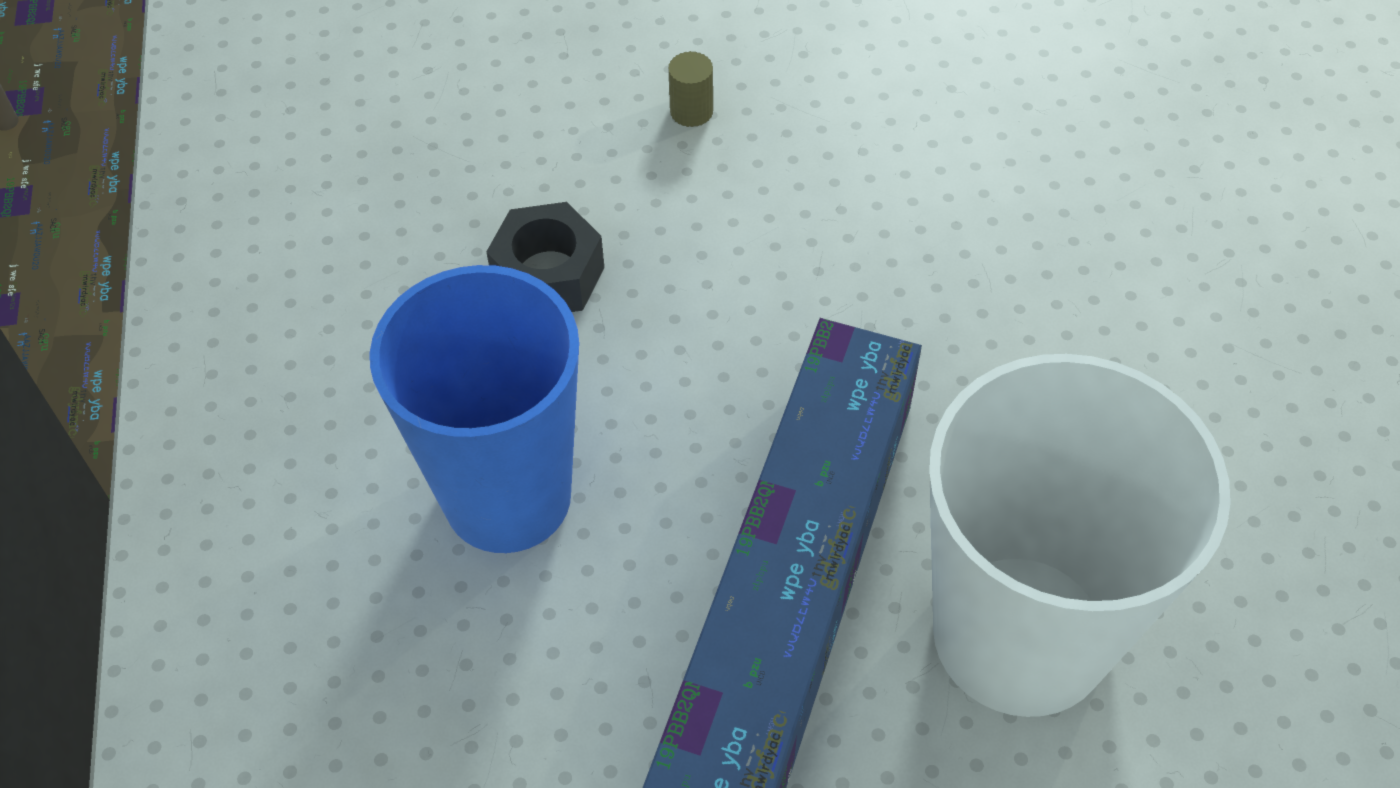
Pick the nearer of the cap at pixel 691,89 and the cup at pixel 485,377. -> The cup.
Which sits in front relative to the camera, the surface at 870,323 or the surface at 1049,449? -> The surface at 1049,449.
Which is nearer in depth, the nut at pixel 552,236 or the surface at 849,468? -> The surface at 849,468.
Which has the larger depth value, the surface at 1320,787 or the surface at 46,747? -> The surface at 46,747.
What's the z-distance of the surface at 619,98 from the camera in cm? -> 68.5 cm.
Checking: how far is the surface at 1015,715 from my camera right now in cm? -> 53.1 cm.
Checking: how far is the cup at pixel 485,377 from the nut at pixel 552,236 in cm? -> 9.5 cm.
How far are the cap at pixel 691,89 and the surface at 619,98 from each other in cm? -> 4.2 cm.
